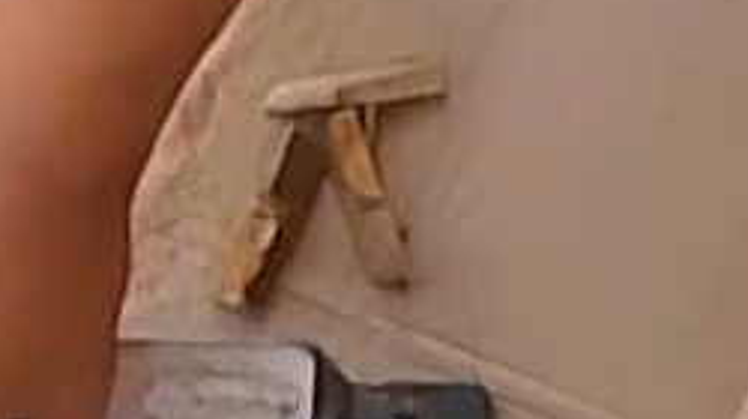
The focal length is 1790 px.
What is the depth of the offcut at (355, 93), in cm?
68.8
